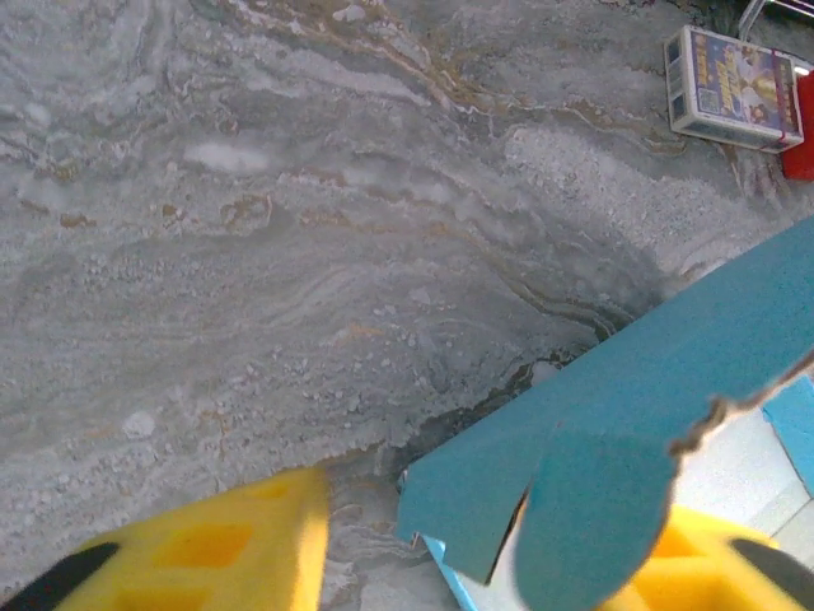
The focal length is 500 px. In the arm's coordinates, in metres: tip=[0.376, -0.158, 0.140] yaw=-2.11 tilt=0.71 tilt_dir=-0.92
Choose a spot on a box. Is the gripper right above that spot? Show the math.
Box: pixel (730, 88)
Going straight down, the gripper lands at: (331, 447)
Offset right in the picture ≈ 0.226 m
Offset up in the picture ≈ 0.202 m
Picture right, in the arm's axes = (cos(yaw), sin(yaw)) = (cos(-2.11), sin(-2.11)) = (-0.513, -0.858)
Picture up, in the arm's axes = (-sin(yaw), cos(yaw)) = (0.858, -0.513)
Move = offset right × picture right + offset up × picture up = 0.226 × (-0.513, -0.858) + 0.202 × (0.858, -0.513) = (0.057, -0.298) m
Goal = tip + move = (0.376, -0.158) + (0.057, -0.298) = (0.433, -0.456) m
Distance to move = √(0.057² + (-0.298)²) = 0.303 m
Lined up (within 0.02 m)? 0.303 ≥ 0.02, so no
